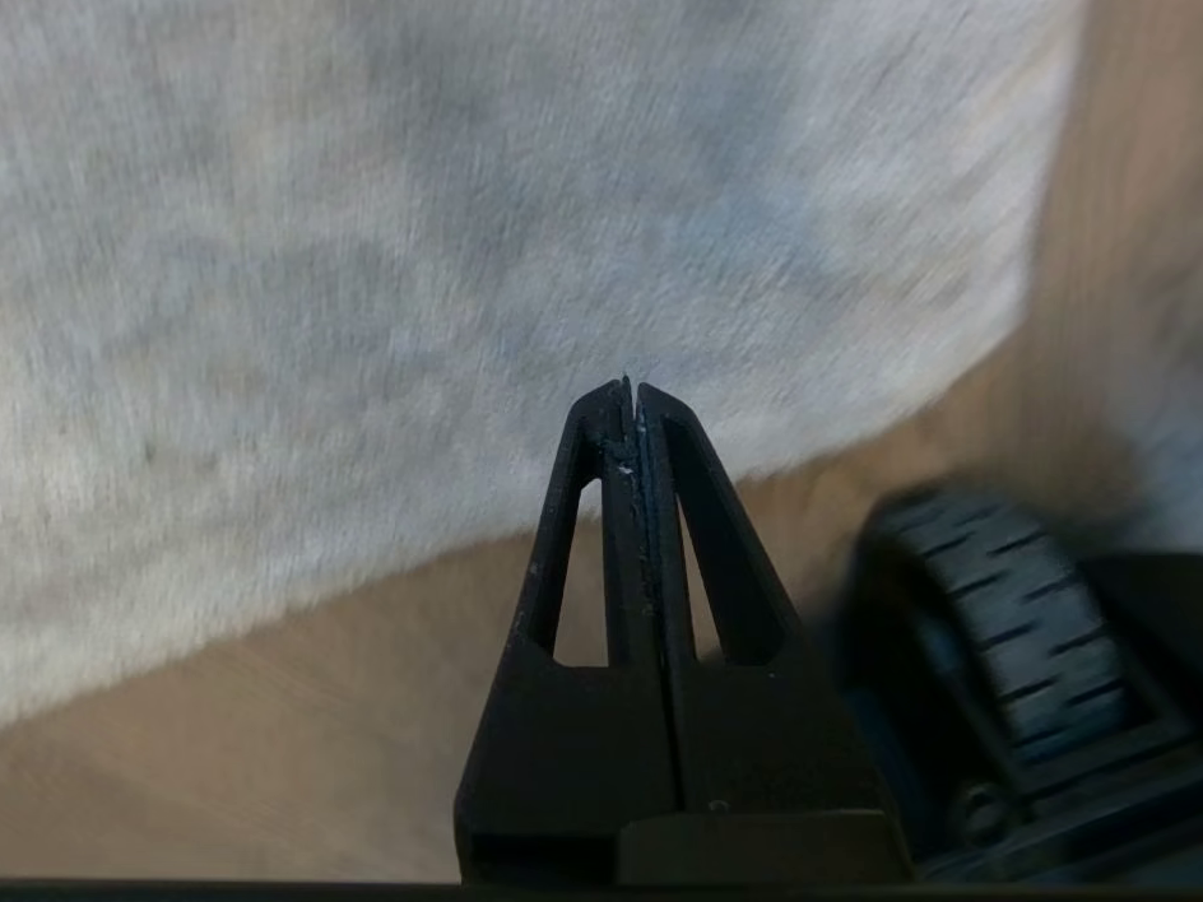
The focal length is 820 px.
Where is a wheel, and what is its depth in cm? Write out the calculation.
Pixel: (1031, 623)
Edges: (929, 655), (1076, 571)
Size in the image = sqrt((1076 - 929)**2 + (655 - 571)**2) = 169 px
Real size ~ 7.2 cm
Distance from the camera = focal length * real size / size in the image = 820 * 7.2 / 169 = 34.9 cm
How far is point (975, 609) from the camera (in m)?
0.35
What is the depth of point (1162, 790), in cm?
31.6
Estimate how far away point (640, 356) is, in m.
0.32
